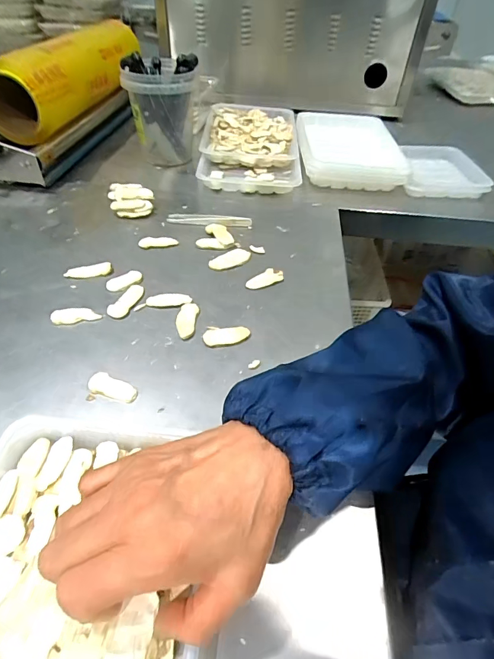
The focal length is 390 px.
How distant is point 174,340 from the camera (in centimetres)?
38.5

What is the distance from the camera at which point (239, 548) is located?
195 millimetres

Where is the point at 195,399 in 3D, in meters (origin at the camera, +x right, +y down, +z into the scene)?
(-0.044, 0.060, 0.337)

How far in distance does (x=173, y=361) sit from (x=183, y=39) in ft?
2.672

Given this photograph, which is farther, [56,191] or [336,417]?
[56,191]

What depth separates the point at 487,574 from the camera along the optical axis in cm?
18.8

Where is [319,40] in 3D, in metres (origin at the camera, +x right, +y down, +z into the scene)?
(0.145, -0.576, 0.783)

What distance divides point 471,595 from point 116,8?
1.181 meters

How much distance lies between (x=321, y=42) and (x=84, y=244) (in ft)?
2.195

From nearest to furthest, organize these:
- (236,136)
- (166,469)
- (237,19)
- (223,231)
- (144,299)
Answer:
(166,469) < (144,299) < (223,231) < (236,136) < (237,19)

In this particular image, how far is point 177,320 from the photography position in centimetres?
40.2

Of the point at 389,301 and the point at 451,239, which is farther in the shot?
the point at 389,301

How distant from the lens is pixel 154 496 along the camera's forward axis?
19.2 centimetres

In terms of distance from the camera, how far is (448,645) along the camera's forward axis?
19.4 cm

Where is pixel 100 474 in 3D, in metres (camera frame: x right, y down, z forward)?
(-0.083, 0.082, 0.223)

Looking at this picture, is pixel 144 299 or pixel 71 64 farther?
pixel 71 64

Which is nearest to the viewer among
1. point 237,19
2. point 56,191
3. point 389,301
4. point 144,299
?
point 144,299

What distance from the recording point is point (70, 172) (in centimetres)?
65.5

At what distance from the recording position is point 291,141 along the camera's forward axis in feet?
2.153

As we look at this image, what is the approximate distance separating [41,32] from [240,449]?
1.140 meters

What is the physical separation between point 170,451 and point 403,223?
1.733ft

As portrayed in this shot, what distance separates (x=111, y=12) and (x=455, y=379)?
1.079 metres

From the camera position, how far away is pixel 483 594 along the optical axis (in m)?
0.186
